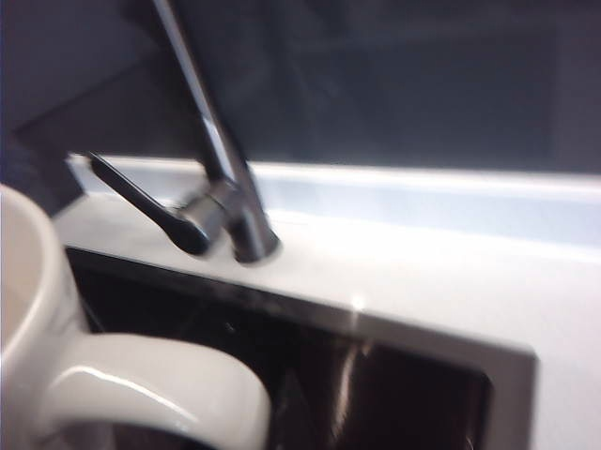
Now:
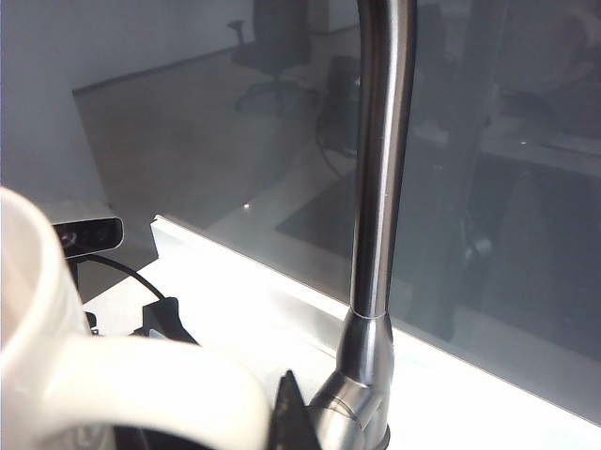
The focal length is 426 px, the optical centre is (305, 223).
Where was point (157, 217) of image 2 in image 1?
[72, 154]
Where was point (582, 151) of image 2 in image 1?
out of view
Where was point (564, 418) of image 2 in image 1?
[389, 176]
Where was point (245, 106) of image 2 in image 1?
[93, 8]
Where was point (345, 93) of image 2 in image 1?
out of view
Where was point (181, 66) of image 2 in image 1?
out of view
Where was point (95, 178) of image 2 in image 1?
[12, 140]
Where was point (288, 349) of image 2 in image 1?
hidden
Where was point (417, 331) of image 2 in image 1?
[283, 159]
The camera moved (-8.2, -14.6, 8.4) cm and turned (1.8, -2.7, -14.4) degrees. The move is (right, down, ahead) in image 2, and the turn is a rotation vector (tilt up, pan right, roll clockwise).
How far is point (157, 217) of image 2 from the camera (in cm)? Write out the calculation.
In image 1: (72, 154)
Lens distortion: small
With the camera's turn undone = (72, 154) rotated by (-1.8, 2.7, 14.4) degrees = (121, 117)
Parallax in y = 117 - 217 = -100 px
Pixels from centre = 117 - 223 = -106 px
Depth = (focal length * move down - pixels from centre * move ahead) / parallax = (426 * (-14.6) - (-106) * 8.4) / (-100) = (-6219.6 - (-890.4)) / (-100) = -5329.2 / (-100) = 53.3 cm
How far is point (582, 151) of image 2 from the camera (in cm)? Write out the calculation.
In image 1: out of view, so can't triangulate
Estimated depth ~ 22.5 cm
